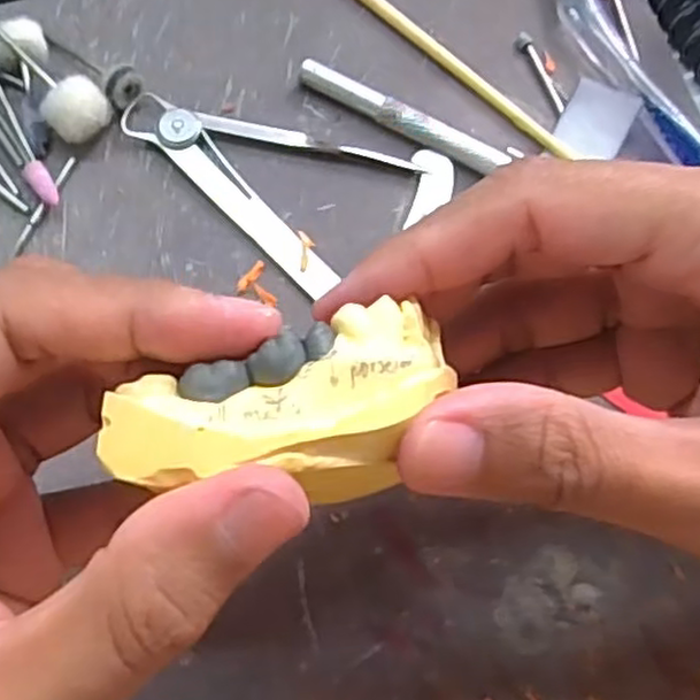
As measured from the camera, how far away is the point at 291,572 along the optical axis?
0.660 feet

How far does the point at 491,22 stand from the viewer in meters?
0.257

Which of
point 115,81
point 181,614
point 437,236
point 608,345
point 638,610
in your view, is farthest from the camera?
point 115,81

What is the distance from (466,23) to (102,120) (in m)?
0.121

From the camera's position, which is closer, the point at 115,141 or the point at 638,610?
the point at 638,610

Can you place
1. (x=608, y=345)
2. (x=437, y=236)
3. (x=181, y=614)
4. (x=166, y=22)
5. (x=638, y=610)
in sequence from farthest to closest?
(x=166, y=22), (x=638, y=610), (x=608, y=345), (x=437, y=236), (x=181, y=614)

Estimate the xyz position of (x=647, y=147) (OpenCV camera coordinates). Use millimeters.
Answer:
(91, -63, 246)

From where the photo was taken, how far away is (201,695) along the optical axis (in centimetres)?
19.2

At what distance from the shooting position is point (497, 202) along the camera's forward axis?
0.462 feet

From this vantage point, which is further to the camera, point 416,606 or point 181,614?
point 416,606

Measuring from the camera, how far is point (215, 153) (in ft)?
0.761

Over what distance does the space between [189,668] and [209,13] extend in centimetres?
19.6

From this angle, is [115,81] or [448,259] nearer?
[448,259]

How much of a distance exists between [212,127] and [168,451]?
0.138 metres

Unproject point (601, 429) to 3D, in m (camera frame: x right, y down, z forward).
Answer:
(0.042, 0.013, 0.136)

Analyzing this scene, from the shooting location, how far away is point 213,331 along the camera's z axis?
0.130 metres

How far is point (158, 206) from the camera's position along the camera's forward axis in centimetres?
22.9

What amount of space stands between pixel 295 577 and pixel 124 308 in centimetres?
10.0

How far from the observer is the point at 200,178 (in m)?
0.229

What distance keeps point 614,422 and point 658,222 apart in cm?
3.5

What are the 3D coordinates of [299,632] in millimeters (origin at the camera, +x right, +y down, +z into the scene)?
(-13, 68, 198)

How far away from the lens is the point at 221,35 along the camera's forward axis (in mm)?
250
